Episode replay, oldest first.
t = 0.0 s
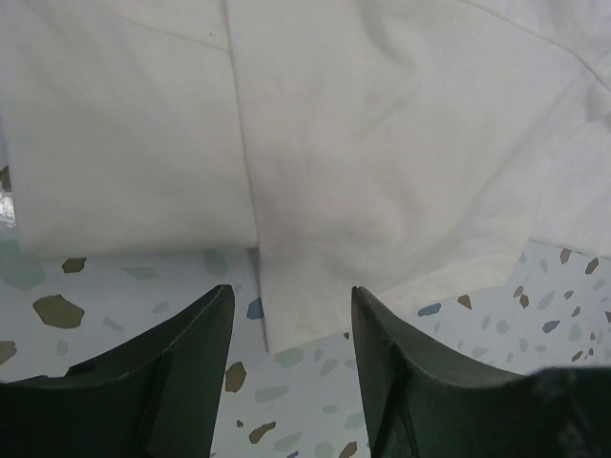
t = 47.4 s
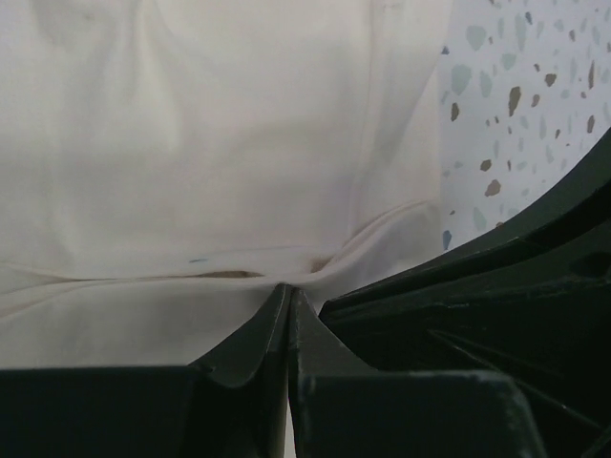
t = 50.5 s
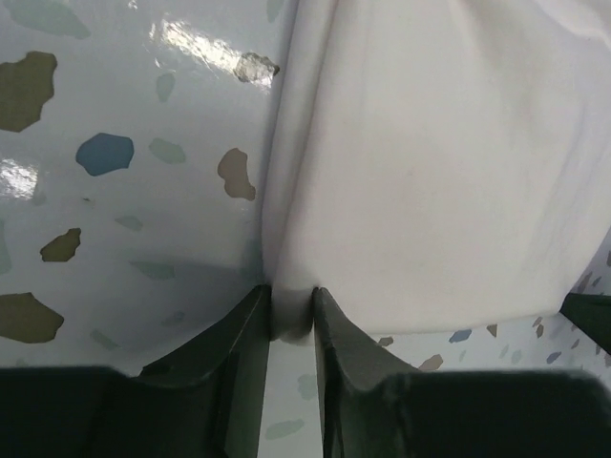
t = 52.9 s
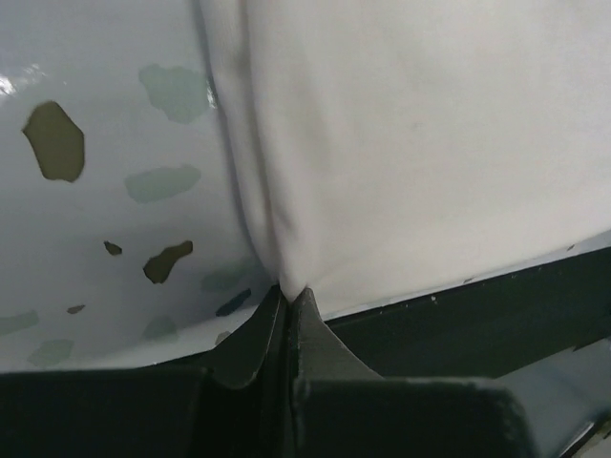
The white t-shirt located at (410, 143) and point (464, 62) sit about 3.2cm from each other.
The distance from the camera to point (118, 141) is 9.8cm.
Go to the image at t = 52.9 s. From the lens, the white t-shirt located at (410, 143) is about 13.6cm away.
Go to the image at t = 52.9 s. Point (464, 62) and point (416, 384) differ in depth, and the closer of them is point (416, 384).
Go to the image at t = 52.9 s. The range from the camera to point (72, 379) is 3.3cm.
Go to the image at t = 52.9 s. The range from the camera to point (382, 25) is 11.0cm.
